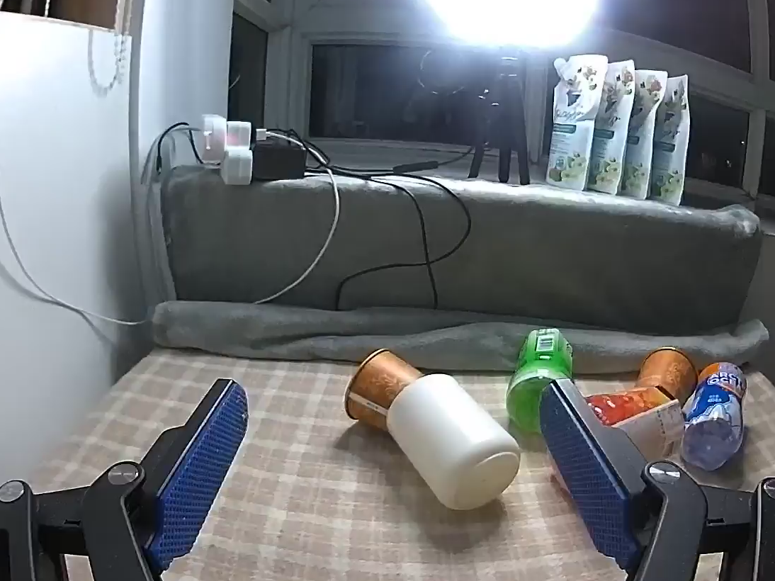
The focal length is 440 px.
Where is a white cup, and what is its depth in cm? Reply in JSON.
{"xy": [453, 441], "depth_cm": 28.6}
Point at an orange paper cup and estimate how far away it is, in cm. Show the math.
Position in the image: (379, 386)
Opposite edges: (357, 420), (399, 356)
Size in pixels = √((399 - 357)² + (420 - 356)²) = 77 px
Real size ≈ 6.8 cm
Distance = focal length · real size / size in pixels = 440 · 6.8 / 77 = 38.9 cm
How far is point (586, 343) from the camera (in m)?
0.47
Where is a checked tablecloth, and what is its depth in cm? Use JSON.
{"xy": [331, 562], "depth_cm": 24.3}
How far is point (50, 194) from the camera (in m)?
0.34
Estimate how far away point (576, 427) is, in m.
0.09
